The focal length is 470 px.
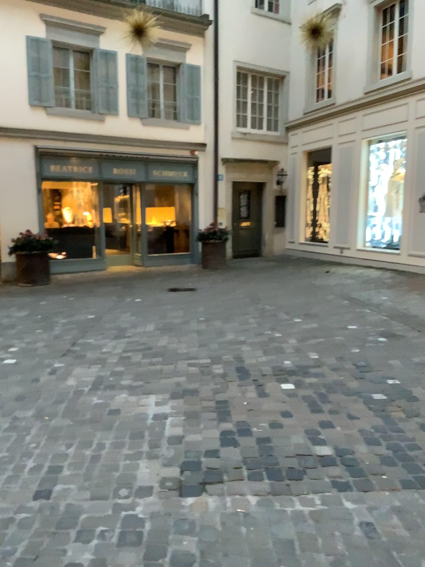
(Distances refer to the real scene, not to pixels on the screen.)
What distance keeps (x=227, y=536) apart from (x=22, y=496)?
3.32 ft

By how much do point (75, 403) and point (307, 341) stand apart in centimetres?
235

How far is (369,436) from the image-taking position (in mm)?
2799

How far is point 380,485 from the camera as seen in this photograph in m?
2.33

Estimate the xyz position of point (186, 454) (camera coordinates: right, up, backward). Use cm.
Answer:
(-14, -98, -262)

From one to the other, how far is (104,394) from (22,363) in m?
1.13

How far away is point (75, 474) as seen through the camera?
2420mm

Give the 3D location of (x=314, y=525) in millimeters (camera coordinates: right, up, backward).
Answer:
(441, -1064, -2033)

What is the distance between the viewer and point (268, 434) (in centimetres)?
284

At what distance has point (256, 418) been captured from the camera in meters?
3.05

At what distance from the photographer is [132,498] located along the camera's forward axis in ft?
7.29

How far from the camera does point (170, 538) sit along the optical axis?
1.95m

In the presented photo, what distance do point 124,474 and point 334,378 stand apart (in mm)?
1899

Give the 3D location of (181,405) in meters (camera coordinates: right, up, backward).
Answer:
(-0.21, -0.88, -3.24)

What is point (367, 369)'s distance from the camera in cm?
384

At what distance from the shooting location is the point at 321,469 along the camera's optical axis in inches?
96.8
